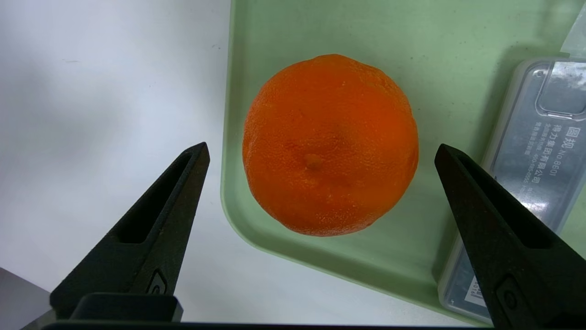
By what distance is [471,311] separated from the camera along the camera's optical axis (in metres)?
0.149

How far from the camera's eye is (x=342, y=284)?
0.636 ft

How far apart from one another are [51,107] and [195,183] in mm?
231

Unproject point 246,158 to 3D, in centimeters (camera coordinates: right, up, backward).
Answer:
(-1.8, 0.3, -11.2)

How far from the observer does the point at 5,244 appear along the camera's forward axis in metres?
0.346

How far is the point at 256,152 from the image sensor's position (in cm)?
10.6

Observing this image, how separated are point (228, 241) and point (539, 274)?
19.0 centimetres

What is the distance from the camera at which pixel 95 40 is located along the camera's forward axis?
8.38 inches

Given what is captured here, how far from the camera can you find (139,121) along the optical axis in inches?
8.60

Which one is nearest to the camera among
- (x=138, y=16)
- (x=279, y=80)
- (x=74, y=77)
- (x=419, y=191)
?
(x=279, y=80)

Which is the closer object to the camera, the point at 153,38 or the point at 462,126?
the point at 462,126

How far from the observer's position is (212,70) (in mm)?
185

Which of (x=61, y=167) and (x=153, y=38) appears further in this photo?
(x=61, y=167)

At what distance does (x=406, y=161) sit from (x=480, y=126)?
65mm

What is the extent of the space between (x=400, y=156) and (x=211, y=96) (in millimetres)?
135

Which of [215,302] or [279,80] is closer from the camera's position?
[279,80]

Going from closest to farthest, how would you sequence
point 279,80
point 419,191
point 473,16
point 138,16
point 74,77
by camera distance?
point 279,80 → point 473,16 → point 419,191 → point 138,16 → point 74,77

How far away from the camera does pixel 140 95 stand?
21.1cm

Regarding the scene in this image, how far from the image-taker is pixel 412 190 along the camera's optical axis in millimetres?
158

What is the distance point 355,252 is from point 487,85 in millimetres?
114

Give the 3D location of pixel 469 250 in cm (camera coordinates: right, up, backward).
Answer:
(5.5, -2.6, -9.3)

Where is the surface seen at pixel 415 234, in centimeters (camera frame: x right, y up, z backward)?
(6.7, -3.8, -16.5)
